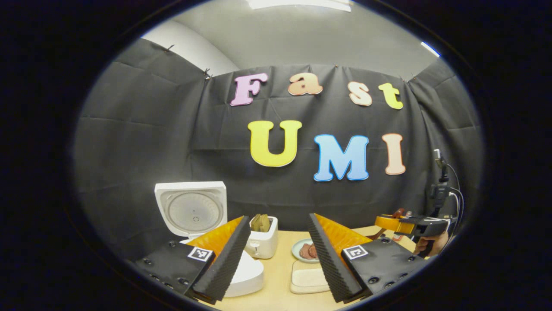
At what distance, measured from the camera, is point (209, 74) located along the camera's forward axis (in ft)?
3.651

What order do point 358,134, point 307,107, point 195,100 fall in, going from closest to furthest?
1. point 358,134
2. point 307,107
3. point 195,100

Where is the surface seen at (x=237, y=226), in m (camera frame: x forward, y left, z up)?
(0.121, 0.040, -0.080)

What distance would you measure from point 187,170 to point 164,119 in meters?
0.494

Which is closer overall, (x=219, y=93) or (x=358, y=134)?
(x=358, y=134)

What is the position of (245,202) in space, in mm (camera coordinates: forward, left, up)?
(904, 223, -361)

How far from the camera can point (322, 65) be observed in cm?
86.0

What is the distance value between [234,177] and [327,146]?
668 mm

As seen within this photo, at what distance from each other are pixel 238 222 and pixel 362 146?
88.3 cm

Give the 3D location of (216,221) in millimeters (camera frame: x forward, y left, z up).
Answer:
(464, 246, -295)

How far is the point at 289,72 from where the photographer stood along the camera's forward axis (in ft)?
3.031

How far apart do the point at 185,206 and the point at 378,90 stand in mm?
1413

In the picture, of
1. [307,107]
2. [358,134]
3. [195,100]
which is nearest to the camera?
[358,134]

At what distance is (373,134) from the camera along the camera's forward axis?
2.454ft

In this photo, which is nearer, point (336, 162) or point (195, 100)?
point (336, 162)

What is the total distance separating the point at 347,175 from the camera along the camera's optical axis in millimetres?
782

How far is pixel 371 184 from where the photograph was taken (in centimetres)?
73.2

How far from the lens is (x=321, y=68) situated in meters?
0.861

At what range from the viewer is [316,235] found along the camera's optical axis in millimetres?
107

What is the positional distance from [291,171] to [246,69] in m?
1.090

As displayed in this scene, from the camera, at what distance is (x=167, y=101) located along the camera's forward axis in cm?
70.3

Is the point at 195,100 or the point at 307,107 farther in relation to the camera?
the point at 195,100

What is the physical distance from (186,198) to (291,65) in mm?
1266
